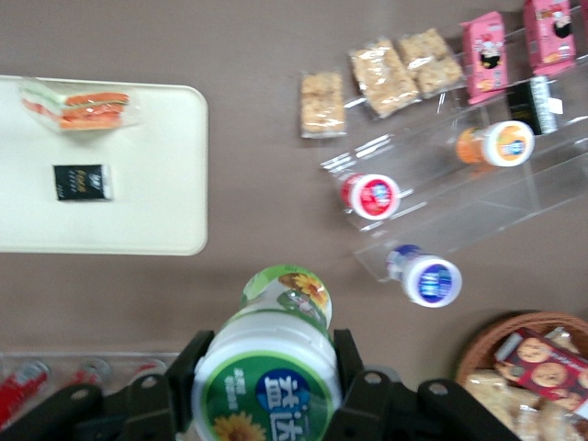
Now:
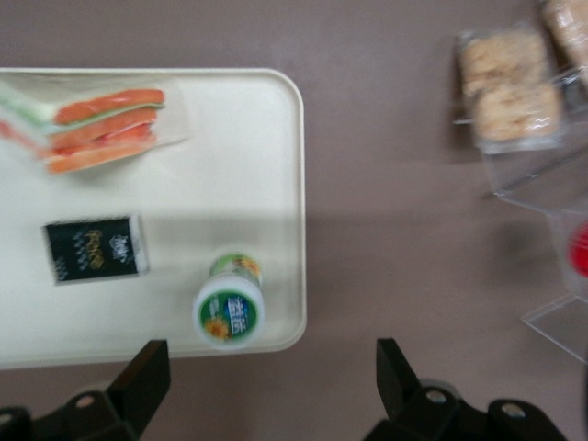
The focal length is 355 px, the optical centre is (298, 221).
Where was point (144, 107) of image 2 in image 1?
[116, 103]
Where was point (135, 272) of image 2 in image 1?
[103, 197]
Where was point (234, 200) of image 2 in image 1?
[166, 160]
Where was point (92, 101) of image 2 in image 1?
[85, 96]
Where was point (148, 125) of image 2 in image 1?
[117, 113]
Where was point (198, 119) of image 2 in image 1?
[147, 112]
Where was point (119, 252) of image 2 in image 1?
[94, 182]
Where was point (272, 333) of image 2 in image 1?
[185, 245]
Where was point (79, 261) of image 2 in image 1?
[71, 185]
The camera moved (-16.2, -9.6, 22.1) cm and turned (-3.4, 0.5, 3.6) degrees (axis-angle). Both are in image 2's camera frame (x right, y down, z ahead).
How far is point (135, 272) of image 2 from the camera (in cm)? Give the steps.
Match in image 1: (103, 197)
Lens distortion: small
With the camera's turn undone = (103, 197) rotated by (3.4, -0.5, -3.6) degrees = (96, 188)
Disparity in y = 188 − 272 = -84 px
Pixels from centre = 188 − 221 = -33 px
Depth = (focal length × move down − pixels from centre × move ahead) ÷ disparity = (355 × (-9.6) − (-33) × 22.1) ÷ (-84) = (-3408 − (-729.3)) ÷ (-84) = -2678.7 ÷ (-84) = 31.9 cm
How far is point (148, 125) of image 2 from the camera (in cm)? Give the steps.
Match in image 1: (117, 113)
Lens distortion: small
With the camera's turn undone = (117, 113) rotated by (3.4, -0.5, -3.6) degrees = (102, 101)
Disparity in x = 102 − 148 = -46 px
Pixels from centre = 102 − 298 = -196 px
Depth = (focal length × move right − pixels from centre × move ahead) ÷ disparity = (355 × (-16.2) − (-196) × 22.1) ÷ (-46) = (-5751 − (-4331.6)) ÷ (-46) = -1419.4 ÷ (-46) = 30.9 cm
